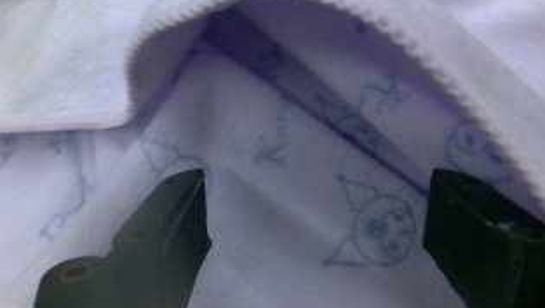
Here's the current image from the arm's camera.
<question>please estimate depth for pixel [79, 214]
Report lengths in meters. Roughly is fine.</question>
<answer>~0.13 meters.</answer>
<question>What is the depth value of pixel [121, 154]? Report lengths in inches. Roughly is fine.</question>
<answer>~5 inches.</answer>
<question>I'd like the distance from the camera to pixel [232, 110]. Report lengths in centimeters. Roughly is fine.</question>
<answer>~13 centimeters.</answer>
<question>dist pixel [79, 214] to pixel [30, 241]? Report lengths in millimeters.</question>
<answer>~21 millimeters.</answer>
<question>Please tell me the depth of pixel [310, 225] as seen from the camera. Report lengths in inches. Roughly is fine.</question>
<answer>~4 inches.</answer>
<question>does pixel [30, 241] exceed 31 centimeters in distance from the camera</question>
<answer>No.</answer>
